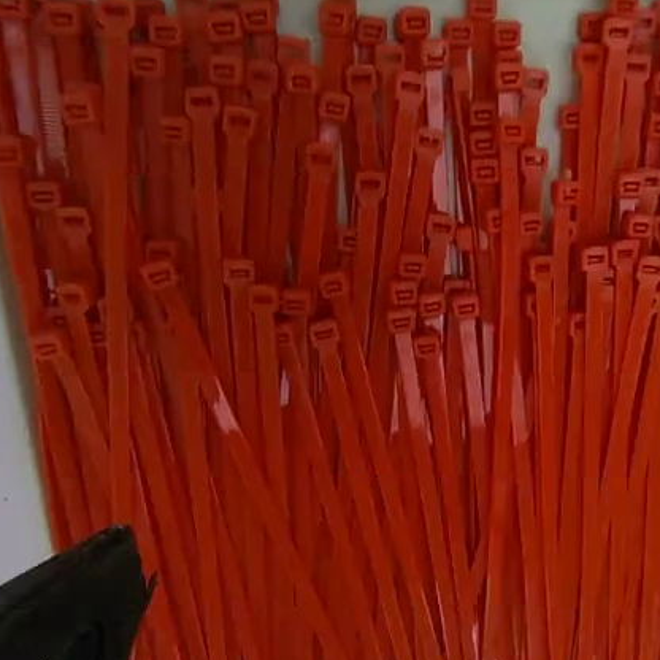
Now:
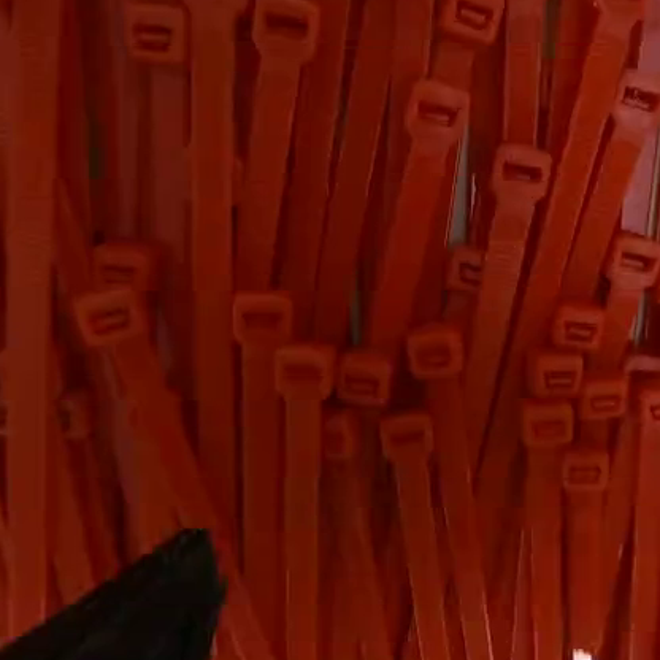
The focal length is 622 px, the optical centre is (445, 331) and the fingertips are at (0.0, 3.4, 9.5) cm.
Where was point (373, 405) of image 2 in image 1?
[302, 314]
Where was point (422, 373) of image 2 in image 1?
[328, 296]
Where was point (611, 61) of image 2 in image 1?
[408, 124]
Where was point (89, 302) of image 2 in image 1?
[148, 268]
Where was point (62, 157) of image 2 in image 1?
[128, 196]
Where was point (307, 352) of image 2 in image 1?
[264, 288]
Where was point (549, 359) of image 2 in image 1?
[398, 283]
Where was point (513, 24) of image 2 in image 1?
[358, 109]
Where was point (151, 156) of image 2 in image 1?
[173, 191]
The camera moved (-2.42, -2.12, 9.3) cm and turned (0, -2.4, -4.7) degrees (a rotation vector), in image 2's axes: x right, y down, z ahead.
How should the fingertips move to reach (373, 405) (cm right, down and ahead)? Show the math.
In image 1: (302, 314)
Lens distortion: small
Without the rotation = (302, 314) rotated by (0, 2.4, 4.7) degrees = (331, 304)
Disparity in y = 304 - 405 = -101 px
Pixels from centre = 304 - 331 = -27 px
Depth = (focal length · move down - pixels from centre · move ahead) / disparity = (622 · (-2.12) - (-27) · 9.3) / (-101) = (-1318.64 - (-251.1)) / (-101) = -1067.54 / (-101) = 10.6 cm
Right of the camera = (x - centre x) · depth / focal length = (373 - 445) · 10.6 / 622 = -1.2 cm
Down from the camera = (y - centre y) · depth / focal length = (405 - 331) · 10.6 / 622 = 1.3 cm
Offset = (right, down, depth) - fingertips = (-1.2, 1.3, 10.6) - (0.0, 3.4, 9.5) = (-1.2, -2.1, 1.1) cm
Between the fingers? no
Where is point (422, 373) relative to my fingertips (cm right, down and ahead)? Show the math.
In image 1: (328, 296)
Lens distortion: small
Without the rotation = (328, 296) rotated by (0, 2.4, 4.7) degrees = (358, 288)
Disparity in y = 288 - 373 = -85 px
Pixels from centre = 288 - 331 = -43 px
Depth = (focal length · move down - pixels from centre · move ahead) / disparity = (622 · (-2.12) - (-43) · 9.3) / (-85) = (-1318.64 - (-399.9)) / (-85) = -918.74 / (-85) = 10.8 cm
Right of the camera = (x - centre x) · depth / focal length = (422 - 445) · 10.8 / 622 = -0.4 cm
Down from the camera = (y - centre y) · depth / focal length = (373 - 331) · 10.8 / 622 = 0.7 cm
Offset = (right, down, depth) - fingertips = (-0.4, 0.7, 10.8) - (0.0, 3.4, 9.5) = (-0.4, -2.7, 1.3) cm
Between the fingers? no
